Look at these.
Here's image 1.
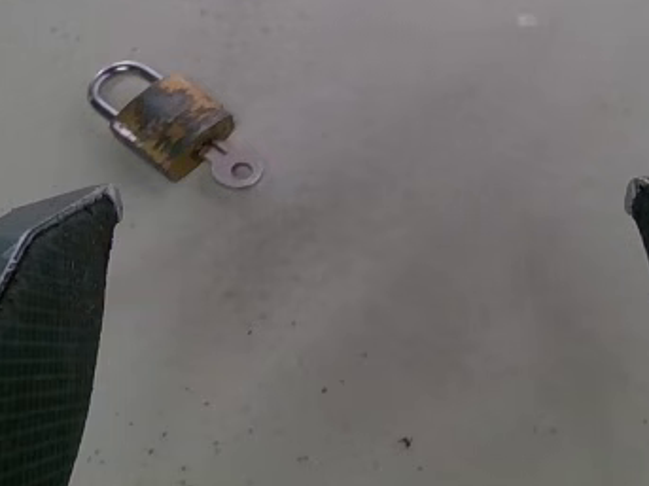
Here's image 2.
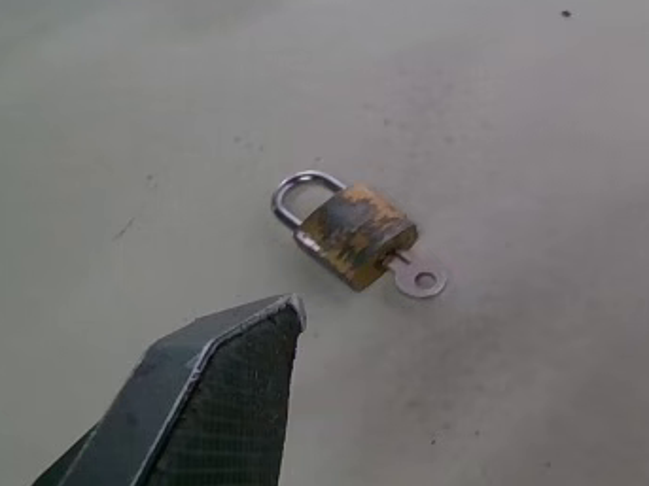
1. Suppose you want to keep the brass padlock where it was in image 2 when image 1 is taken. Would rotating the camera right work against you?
yes
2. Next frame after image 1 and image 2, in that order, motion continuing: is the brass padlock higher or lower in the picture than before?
lower
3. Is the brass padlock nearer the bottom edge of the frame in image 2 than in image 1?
yes
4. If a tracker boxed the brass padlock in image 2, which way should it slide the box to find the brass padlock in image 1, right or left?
left
